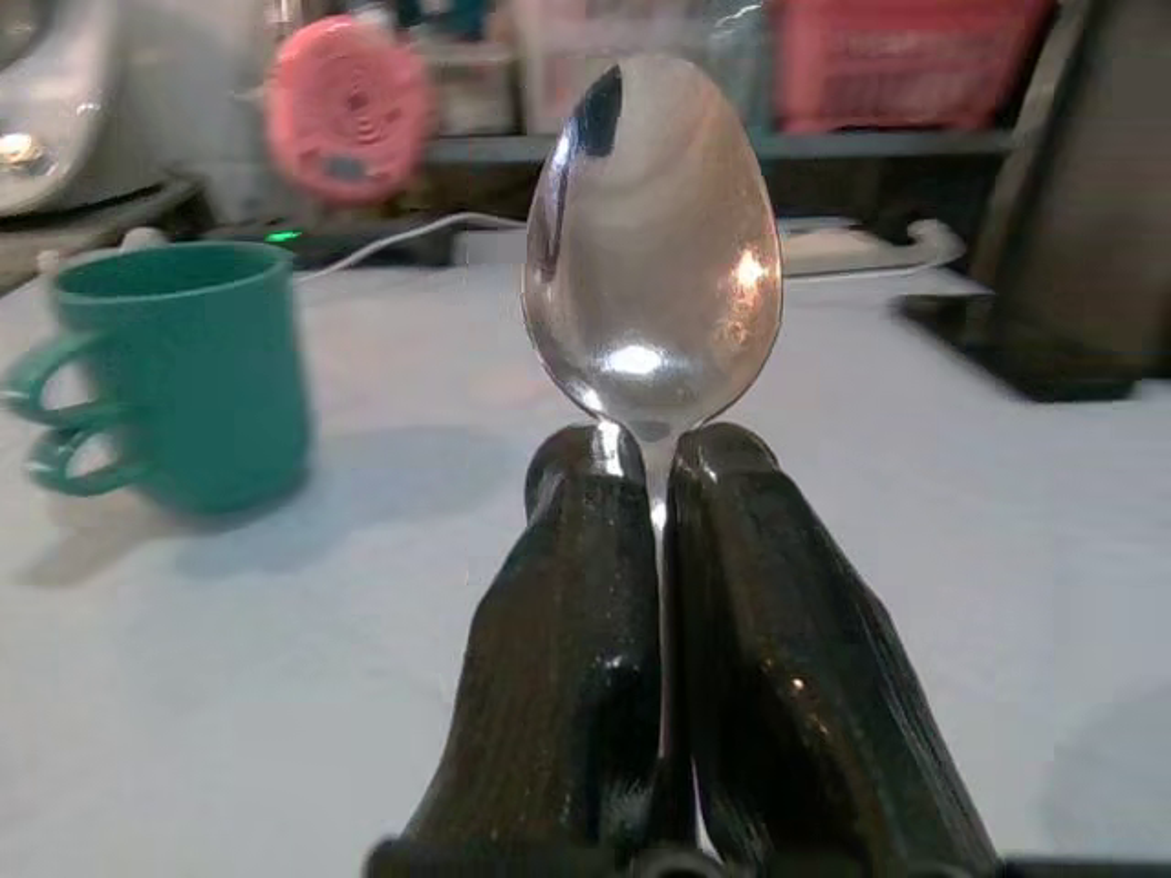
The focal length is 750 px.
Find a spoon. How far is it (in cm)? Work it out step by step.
Location: (650, 246)
Opposite edges: (546, 367), (762, 367)
Size in pixels = 762 - 546 = 216 px
Actual size: about 3.3 cm
Depth = focal length * actual size / size in pixels = 750 * 3.3 / 216 = 11.5 cm
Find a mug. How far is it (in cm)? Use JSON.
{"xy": [174, 375], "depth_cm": 24.3}
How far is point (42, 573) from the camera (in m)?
0.260
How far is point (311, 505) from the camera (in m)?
0.296
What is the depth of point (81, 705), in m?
0.210
